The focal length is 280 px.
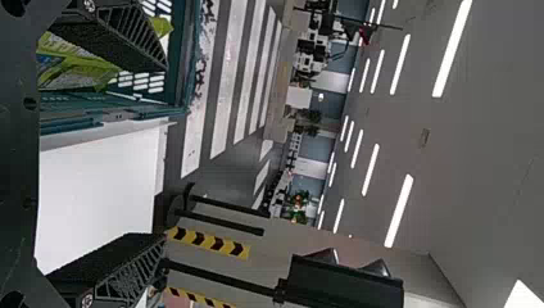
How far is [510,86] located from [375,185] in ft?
12.11

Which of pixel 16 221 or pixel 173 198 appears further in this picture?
pixel 173 198

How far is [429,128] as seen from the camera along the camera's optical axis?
12.614ft

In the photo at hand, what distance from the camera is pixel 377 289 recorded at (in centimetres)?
171.8

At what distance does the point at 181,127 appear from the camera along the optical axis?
97.76 inches

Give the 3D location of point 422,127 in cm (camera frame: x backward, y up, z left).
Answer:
(-409.6, 37.1, -222.7)

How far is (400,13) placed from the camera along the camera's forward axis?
22.936 ft

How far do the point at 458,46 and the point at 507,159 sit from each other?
196.9 cm

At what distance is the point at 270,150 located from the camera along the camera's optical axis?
28.388 ft

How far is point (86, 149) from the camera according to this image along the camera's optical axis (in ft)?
1.53

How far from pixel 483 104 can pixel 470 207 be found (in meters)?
1.03

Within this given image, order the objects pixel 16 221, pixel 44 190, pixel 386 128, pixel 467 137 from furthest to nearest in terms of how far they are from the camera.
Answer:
1. pixel 386 128
2. pixel 467 137
3. pixel 44 190
4. pixel 16 221

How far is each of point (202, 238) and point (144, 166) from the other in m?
2.13

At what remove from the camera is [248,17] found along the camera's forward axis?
358.4 centimetres

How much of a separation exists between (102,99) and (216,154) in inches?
125.97

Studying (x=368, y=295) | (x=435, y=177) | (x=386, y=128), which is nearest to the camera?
(x=368, y=295)

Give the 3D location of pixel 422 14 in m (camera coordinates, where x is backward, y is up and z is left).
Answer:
(-5.271, 2.641, -2.878)

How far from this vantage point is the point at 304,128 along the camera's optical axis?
15.90 metres

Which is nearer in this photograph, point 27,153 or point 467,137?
point 27,153

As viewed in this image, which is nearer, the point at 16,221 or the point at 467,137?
the point at 16,221

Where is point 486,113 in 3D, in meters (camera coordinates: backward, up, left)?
(-2.634, 0.375, -2.052)

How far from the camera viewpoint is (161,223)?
8.173ft

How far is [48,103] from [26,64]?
205 millimetres
